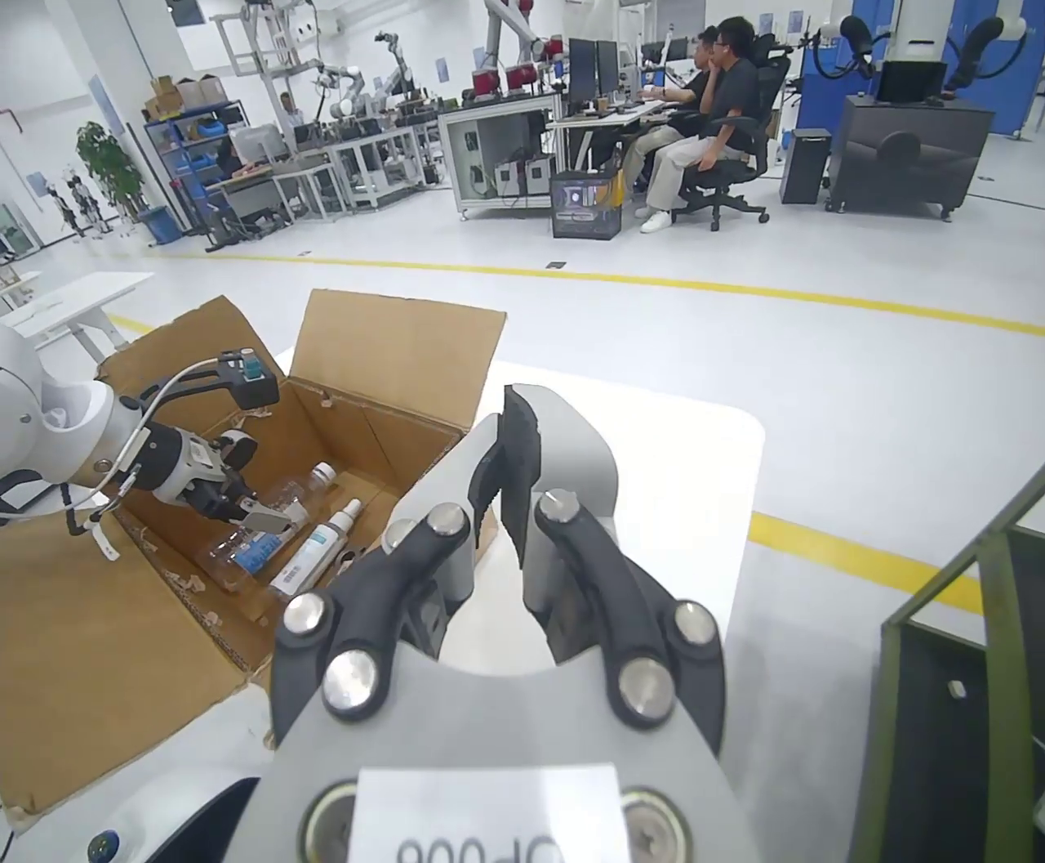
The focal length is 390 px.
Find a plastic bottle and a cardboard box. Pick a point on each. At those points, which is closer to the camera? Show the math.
Plastic bottle: at (317, 552), depth ≈ 44.6 cm
Cardboard box: at (117, 655), depth ≈ 22.9 cm
Comparison: 22.9 < 44.6
Closer to the camera: cardboard box
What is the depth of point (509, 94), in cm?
337.9
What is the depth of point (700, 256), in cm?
232.8
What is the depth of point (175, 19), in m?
4.09
